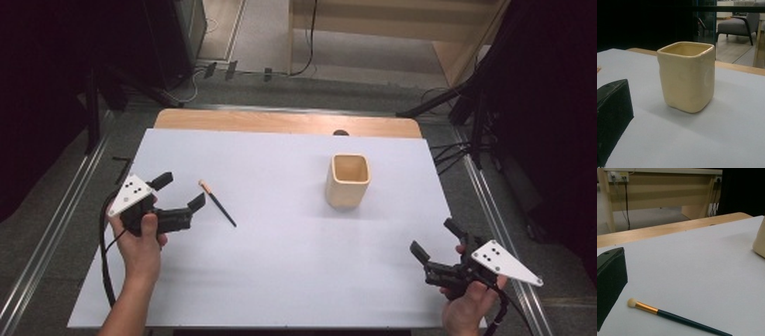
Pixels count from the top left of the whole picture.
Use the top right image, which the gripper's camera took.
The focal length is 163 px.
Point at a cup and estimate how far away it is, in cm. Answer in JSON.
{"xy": [687, 76], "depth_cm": 25.7}
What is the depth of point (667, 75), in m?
0.27
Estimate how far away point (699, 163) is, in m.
0.21
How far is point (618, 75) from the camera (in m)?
0.47
